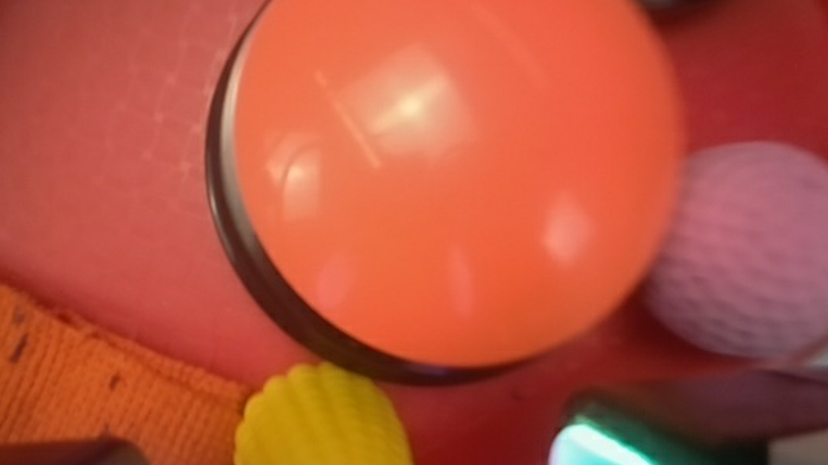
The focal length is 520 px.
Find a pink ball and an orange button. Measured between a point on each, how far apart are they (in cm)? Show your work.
Pink ball: at (762, 253), depth ≈ 7.9 cm
Orange button: at (445, 135), depth ≈ 7.5 cm
Difference in the image plane ≈ 5.4 cm
Depth difference = 7.9 - 7.5 = 0.4 cm
Distance = sqrt(difference in the image plane^2 + depth difference^2) = sqrt(5.4^2 + 0.4^2) = 5.4 cm
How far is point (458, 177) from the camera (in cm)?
7.5
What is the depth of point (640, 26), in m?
0.08
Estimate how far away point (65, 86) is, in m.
0.10
